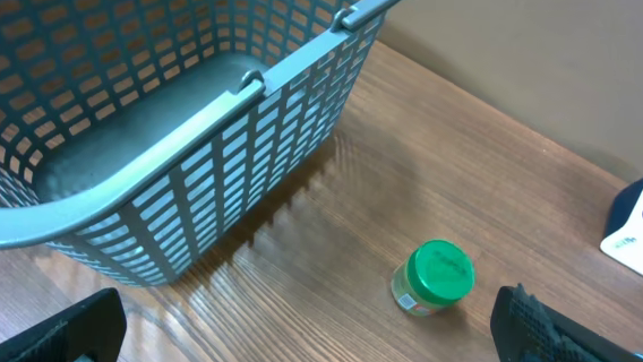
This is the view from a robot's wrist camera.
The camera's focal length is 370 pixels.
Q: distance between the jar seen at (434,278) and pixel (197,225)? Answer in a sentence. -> The distance is about 0.243 m.
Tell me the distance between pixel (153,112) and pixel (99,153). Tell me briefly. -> Around 0.093 m.
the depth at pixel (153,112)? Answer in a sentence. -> Pixel (153,112) sits about 0.516 m away.
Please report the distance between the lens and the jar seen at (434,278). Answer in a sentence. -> The depth is 0.384 m.
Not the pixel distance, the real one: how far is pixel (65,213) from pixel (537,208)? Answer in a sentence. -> It comes to 0.597 m.
